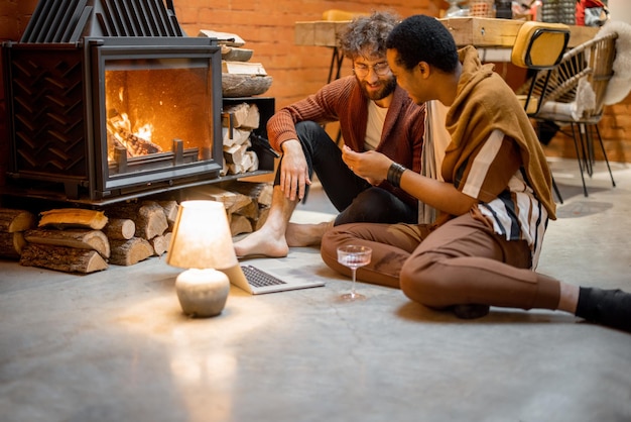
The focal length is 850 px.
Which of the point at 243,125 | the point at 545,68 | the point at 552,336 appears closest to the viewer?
the point at 552,336

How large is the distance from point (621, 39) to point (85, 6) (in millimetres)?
3147

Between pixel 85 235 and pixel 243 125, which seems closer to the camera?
pixel 85 235

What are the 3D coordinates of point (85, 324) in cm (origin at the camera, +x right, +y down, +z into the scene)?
(-68, 34, 250)

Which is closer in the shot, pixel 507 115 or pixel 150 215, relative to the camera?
pixel 507 115

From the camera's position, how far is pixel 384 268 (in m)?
2.87

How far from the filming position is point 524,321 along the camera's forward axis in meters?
2.51

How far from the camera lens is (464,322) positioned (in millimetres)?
2498

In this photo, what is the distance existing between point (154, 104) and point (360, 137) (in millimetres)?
856

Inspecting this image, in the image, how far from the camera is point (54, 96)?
309 centimetres

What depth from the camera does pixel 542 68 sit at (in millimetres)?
4445

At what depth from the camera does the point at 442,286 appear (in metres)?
2.45

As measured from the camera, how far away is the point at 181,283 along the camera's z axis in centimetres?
251

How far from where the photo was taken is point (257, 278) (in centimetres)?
295

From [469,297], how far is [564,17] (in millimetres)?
3390

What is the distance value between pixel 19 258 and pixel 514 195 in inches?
74.7

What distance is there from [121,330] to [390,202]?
3.86ft

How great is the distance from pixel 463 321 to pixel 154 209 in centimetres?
136

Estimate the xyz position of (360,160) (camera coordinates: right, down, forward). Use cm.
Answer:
(15, -17, 280)

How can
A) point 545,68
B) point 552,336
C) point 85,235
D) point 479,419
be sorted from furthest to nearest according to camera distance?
point 545,68
point 85,235
point 552,336
point 479,419

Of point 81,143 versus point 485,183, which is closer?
point 485,183

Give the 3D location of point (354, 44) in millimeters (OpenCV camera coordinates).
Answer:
(140, -596, 3045)

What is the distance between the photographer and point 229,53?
3709 mm
